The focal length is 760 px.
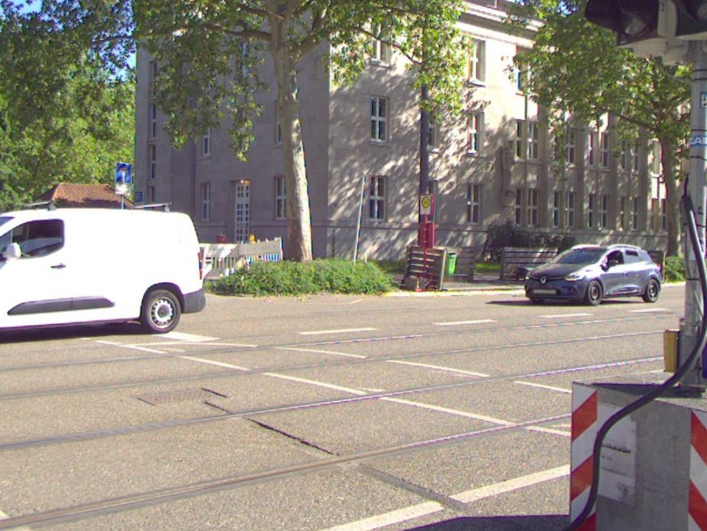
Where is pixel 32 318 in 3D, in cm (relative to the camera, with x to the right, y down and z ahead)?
(-431, 70, 981)

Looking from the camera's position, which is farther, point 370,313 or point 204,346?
point 370,313

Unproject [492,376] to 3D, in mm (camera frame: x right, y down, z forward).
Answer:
(1434, 1112, 8344)

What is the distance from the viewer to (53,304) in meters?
9.96

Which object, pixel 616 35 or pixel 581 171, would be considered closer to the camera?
pixel 616 35

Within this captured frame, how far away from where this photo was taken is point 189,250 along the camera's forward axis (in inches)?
453

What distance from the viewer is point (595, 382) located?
818 cm

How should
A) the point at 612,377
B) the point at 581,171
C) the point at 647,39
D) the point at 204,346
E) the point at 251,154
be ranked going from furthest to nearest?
the point at 581,171 → the point at 251,154 → the point at 204,346 → the point at 612,377 → the point at 647,39

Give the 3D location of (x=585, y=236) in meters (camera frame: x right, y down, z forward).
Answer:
(13.21, -1.64, 45.68)

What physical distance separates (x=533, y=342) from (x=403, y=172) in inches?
1007

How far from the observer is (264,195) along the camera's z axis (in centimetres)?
3656

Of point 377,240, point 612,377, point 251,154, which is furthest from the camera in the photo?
point 251,154

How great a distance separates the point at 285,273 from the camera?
19.7m

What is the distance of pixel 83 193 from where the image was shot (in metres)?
60.7

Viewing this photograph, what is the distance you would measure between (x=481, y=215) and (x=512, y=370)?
104 feet

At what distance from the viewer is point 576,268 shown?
1933 cm

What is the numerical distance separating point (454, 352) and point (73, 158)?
6657 cm

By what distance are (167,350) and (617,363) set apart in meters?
5.41

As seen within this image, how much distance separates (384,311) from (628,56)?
11.3 metres

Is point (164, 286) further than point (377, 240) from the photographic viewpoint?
No

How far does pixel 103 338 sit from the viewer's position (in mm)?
10107

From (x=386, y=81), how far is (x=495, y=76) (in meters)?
7.77

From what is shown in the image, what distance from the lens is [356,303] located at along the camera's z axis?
1669 cm
